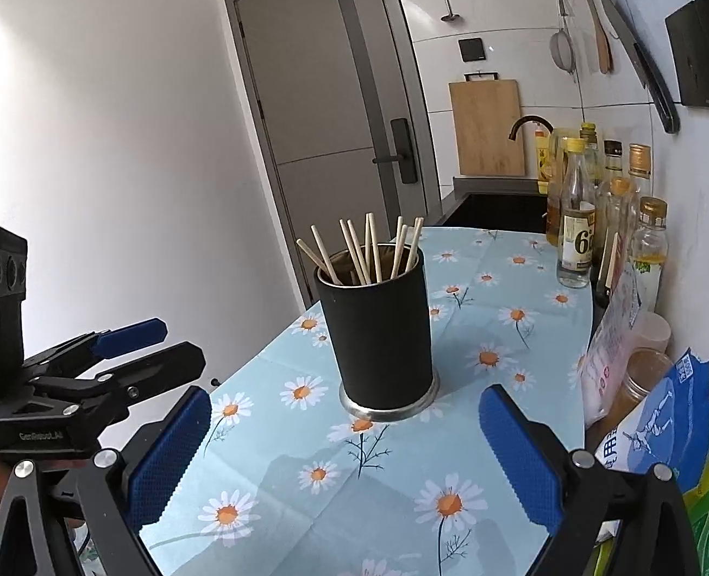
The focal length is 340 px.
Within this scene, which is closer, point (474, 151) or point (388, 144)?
point (474, 151)

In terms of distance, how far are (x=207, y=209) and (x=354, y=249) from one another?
4.595ft

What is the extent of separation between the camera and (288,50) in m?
1.294

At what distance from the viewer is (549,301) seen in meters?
0.472

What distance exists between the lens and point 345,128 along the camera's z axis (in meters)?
1.393

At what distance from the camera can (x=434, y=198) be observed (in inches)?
52.99

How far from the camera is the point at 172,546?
21.7 centimetres

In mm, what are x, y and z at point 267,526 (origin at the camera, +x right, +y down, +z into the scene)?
(-79, 220, 243)

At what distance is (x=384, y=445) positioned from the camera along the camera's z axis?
0.315m

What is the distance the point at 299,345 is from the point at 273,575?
0.345 metres

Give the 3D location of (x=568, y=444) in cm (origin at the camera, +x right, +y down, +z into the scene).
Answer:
(21.2, 15.1, 25.2)

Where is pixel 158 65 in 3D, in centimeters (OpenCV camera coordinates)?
(-89.9, -105.0, 109.5)

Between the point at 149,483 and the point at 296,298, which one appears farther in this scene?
the point at 296,298

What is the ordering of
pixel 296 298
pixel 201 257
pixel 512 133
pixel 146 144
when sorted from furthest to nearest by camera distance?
pixel 296 298 > pixel 201 257 > pixel 146 144 > pixel 512 133

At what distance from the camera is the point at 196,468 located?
31.2 cm

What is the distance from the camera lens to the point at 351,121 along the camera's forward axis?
4.466 ft

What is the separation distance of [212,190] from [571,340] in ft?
5.284

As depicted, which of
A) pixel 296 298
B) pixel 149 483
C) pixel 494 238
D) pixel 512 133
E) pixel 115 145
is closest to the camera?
pixel 149 483

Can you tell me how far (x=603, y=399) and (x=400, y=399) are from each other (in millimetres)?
214

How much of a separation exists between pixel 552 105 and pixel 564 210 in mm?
765

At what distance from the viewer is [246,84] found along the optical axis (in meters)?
1.480

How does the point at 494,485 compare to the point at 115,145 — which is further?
the point at 115,145

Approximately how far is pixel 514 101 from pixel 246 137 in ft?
4.430
